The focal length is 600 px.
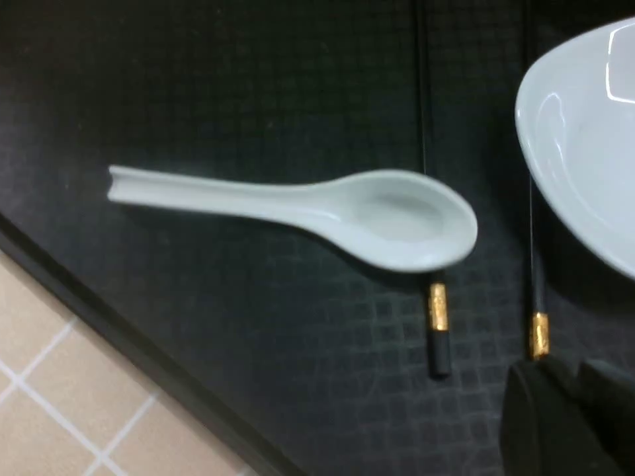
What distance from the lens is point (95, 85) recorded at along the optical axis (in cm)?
30.6

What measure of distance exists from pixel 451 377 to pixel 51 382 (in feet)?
0.550

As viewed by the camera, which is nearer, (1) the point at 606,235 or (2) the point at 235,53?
(1) the point at 606,235

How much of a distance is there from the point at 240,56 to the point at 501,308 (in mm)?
181

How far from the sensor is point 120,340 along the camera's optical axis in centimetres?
25.1

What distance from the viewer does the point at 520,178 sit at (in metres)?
0.287

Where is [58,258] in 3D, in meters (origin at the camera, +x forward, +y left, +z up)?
(0.273, 0.115, -0.009)

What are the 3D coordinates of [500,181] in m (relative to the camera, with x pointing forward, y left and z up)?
(0.287, -0.088, 0.027)

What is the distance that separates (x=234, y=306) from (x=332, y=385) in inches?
2.16

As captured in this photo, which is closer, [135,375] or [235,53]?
[135,375]

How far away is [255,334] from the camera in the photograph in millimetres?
260

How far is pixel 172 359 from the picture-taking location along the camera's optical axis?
0.256 metres

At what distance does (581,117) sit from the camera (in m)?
0.284

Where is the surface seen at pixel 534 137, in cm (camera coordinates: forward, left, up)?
(26.0, -9.5, 4.4)

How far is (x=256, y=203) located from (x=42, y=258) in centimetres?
9.6

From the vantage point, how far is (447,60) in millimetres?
313

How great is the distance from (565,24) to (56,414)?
313 mm

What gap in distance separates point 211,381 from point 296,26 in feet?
0.617

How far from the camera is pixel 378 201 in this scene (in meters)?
0.276

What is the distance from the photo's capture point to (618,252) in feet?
0.790

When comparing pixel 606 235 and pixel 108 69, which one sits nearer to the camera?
pixel 606 235
